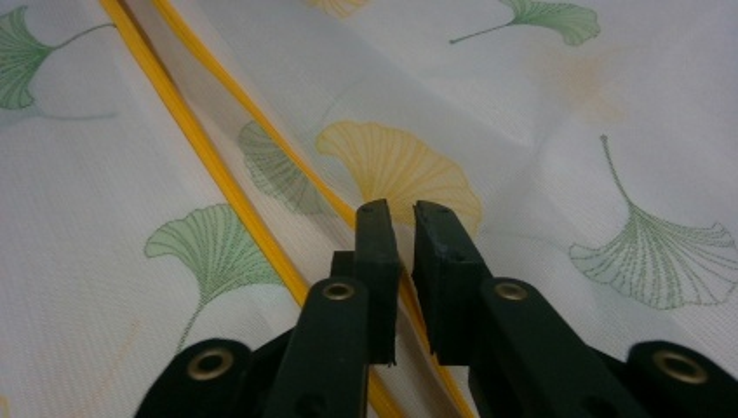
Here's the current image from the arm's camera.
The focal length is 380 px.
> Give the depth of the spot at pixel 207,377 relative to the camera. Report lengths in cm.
The camera is 5.5 centimetres from the spot at pixel 207,377.
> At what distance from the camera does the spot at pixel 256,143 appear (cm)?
The camera is 13.5 centimetres from the spot at pixel 256,143.
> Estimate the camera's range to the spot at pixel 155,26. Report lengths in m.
The spot at pixel 155,26 sits about 0.161 metres away.
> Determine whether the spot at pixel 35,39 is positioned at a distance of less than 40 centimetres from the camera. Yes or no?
yes
